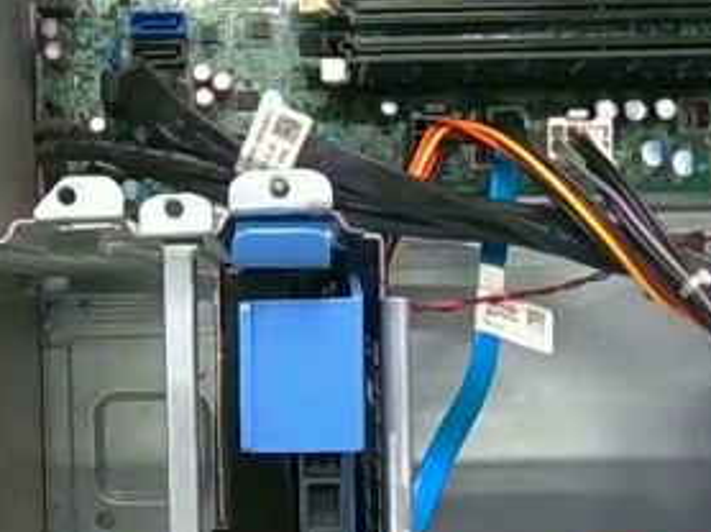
**Say which is nearer to the lens: the spot at (129, 246) or the spot at (126, 397).**
the spot at (129, 246)

**Who is nearer to the camera, the spot at (210, 152) or the spot at (671, 464)?**
the spot at (210, 152)

**Guess how far the spot at (377, 139) is from the lens. Measure in centimeters. A rough figure will do.**
31 cm

**please estimate depth for the spot at (223, 372)
Measure in centimeters. A rough figure will do.**
17 cm

**What distance is the spot at (471, 510) from the camera at, in centimeters? A rough figure will do.**
33 cm

